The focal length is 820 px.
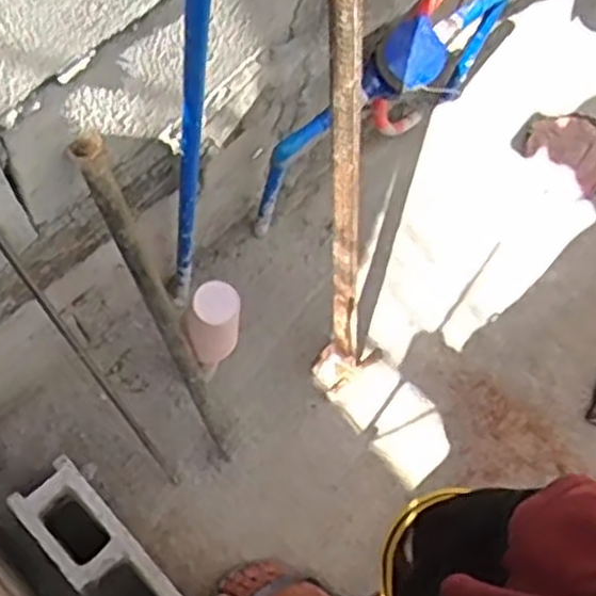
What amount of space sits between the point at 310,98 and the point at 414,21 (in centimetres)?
15.6

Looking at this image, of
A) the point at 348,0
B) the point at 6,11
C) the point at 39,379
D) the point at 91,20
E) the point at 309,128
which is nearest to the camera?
the point at 6,11

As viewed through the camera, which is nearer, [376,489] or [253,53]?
[253,53]

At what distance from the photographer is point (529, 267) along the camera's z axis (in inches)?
54.97

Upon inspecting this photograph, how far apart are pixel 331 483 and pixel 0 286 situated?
0.62 meters

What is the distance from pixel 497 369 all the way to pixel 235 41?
723 mm

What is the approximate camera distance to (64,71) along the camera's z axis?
2.137 feet

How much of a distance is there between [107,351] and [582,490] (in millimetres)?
836

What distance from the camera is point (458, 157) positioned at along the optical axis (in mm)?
1446

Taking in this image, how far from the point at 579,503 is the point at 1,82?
0.50 meters

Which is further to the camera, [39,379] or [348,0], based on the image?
[39,379]

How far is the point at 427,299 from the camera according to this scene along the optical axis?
1.37 m

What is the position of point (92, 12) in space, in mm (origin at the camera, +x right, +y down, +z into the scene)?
(-159, -220, 628)

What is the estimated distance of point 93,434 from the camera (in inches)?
48.01

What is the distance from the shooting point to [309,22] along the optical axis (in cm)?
93.6

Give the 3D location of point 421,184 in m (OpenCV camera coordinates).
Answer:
(0.205, -0.189, 1.419)

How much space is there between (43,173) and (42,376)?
0.52m

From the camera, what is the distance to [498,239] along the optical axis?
1391 mm

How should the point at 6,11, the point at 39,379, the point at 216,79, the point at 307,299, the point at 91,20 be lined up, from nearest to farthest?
the point at 6,11 → the point at 91,20 → the point at 216,79 → the point at 39,379 → the point at 307,299

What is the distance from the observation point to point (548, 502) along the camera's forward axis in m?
0.59

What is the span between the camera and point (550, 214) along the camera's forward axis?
4.667 feet

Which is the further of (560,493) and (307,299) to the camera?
(307,299)

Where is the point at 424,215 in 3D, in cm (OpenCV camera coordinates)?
(20.6, -13.4, 139.0)
